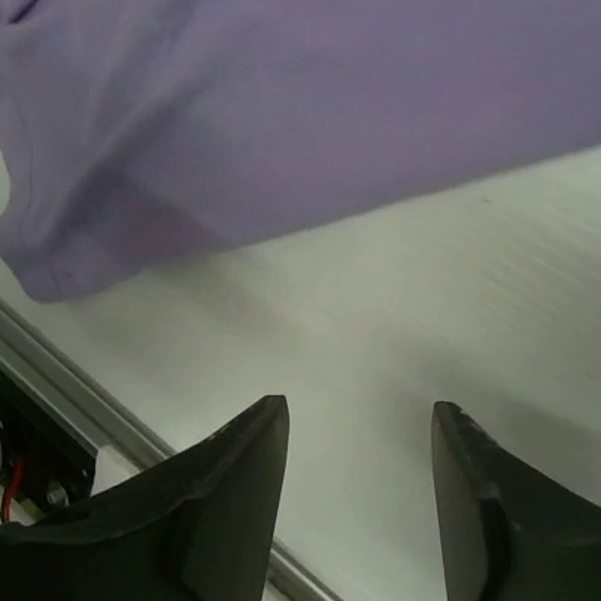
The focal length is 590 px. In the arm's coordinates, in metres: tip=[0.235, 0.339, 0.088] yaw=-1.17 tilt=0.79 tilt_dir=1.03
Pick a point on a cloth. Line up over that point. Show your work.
Cloth: pixel (175, 120)
Spot straight below the gripper: (460, 355)
Offset right in the picture ≈ -0.130 m
Offset up in the picture ≈ 0.083 m
Picture right, in the arm's axes = (cos(yaw), sin(yaw)) = (cos(-1.17), sin(-1.17)) = (0.390, -0.921)
Picture up, in the arm's axes = (-sin(yaw), cos(yaw)) = (0.921, 0.390)
Move = offset right × picture right + offset up × picture up = -0.130 × (0.390, -0.921) + 0.083 × (0.921, 0.390) = (0.026, 0.152) m
New position = tip + move = (0.235, 0.339) + (0.026, 0.152) = (0.261, 0.491) m
Length of the move = √(0.026² + 0.152²) = 0.154 m
Lined up already (within 0.02 m)? 0.154 ≥ 0.02, so no
